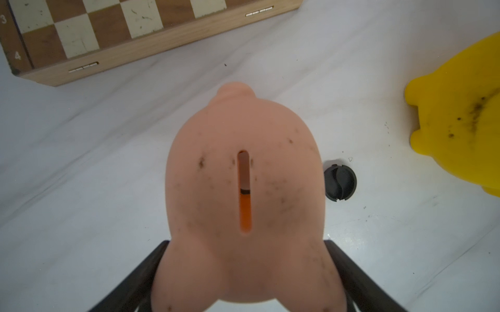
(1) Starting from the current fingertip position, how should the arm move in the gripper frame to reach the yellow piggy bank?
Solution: 6.0 inches right, 2.5 inches up, 2.7 inches forward
